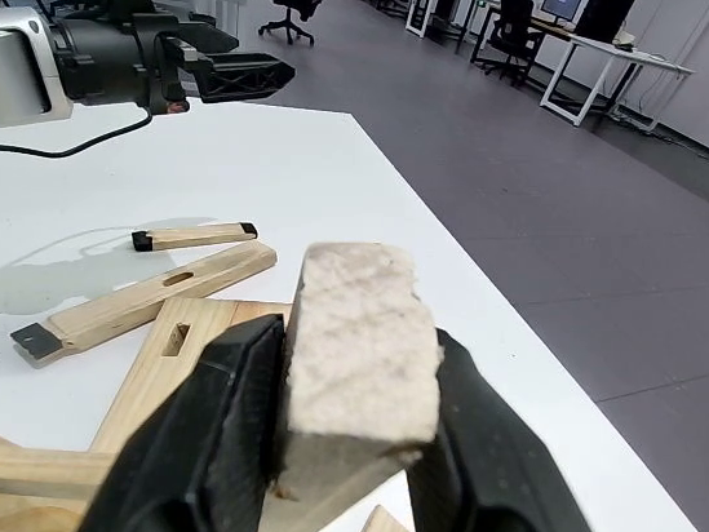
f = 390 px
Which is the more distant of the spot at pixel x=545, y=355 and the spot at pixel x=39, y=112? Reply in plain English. Of the spot at pixel x=545, y=355 and the spot at pixel x=39, y=112, the more remote from the camera is the spot at pixel x=545, y=355.
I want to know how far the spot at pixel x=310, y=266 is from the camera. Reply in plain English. The spot at pixel x=310, y=266 sits 3.3 in from the camera.
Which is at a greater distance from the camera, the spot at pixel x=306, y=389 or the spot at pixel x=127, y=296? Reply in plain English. Of the two, the spot at pixel x=306, y=389 and the spot at pixel x=127, y=296, the farther is the spot at pixel x=127, y=296.
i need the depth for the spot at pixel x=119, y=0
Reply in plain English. Looking through the camera, the spot at pixel x=119, y=0 is about 10.1 in away.
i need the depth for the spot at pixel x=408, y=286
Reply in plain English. From the lens, the spot at pixel x=408, y=286 is about 3.2 in away.
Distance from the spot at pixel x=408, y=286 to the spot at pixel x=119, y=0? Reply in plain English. As the crow flies, the spot at pixel x=119, y=0 to the spot at pixel x=408, y=286 is 11.5 in.
